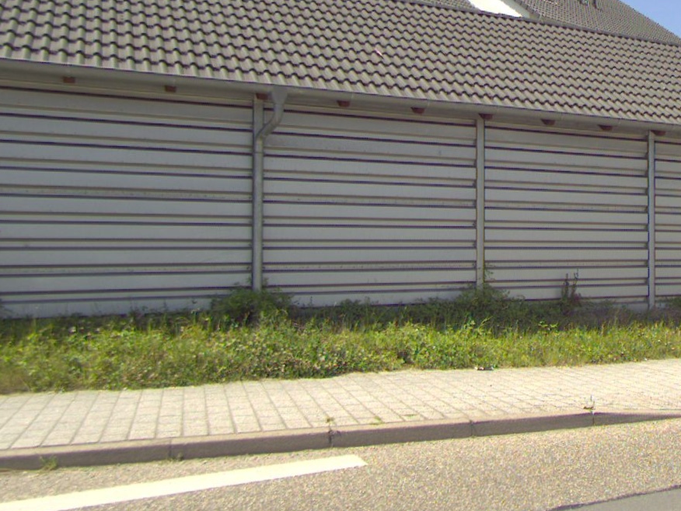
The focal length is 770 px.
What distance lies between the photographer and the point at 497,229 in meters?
9.70

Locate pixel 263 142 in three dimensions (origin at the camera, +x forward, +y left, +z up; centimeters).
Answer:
(888, 83, 121)

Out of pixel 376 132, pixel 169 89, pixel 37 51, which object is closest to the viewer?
pixel 37 51

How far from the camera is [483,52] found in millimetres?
10655

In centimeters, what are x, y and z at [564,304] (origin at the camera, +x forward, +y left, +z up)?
(988, -296, -64)

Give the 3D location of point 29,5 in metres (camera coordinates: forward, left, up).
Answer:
(8.91, 3.21, 2.56)

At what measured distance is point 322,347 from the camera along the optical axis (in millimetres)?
7665

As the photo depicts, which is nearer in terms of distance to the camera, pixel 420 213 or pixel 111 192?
pixel 111 192

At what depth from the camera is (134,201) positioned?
849 cm

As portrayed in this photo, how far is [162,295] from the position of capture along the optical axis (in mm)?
8580

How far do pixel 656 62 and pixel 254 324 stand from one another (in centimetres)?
853

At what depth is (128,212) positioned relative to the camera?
8528mm

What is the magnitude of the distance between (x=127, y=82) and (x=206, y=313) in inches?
96.0

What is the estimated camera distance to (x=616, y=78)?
10983mm

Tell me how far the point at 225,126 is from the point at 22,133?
187cm

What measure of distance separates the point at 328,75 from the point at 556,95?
3128 millimetres

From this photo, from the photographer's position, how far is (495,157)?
31.9 feet

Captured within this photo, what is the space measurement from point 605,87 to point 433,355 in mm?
4938

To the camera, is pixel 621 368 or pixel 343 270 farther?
pixel 343 270

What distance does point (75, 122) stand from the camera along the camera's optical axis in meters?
8.35

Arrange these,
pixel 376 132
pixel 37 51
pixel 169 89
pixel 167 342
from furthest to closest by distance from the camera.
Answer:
1. pixel 376 132
2. pixel 169 89
3. pixel 37 51
4. pixel 167 342

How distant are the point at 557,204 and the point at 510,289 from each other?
1.30 m

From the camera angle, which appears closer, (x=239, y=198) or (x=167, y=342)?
(x=167, y=342)
